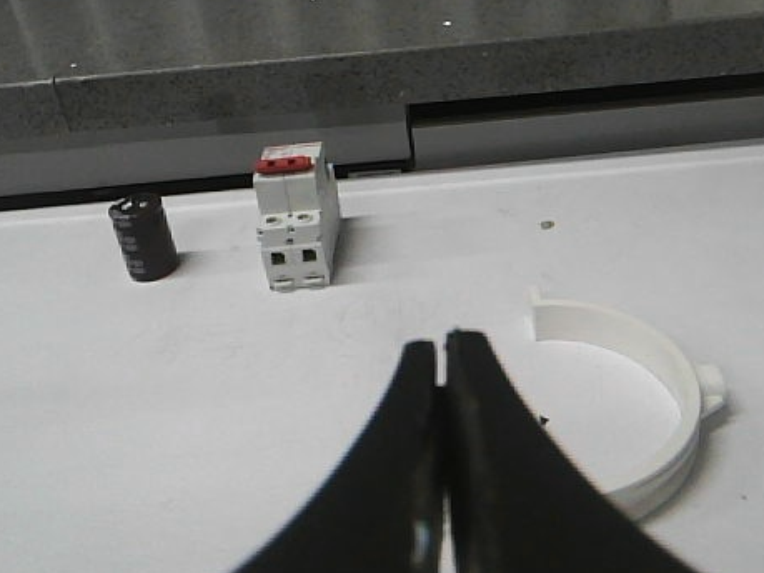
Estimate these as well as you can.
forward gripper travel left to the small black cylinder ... 34 centimeters
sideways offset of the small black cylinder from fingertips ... left: 18 centimeters
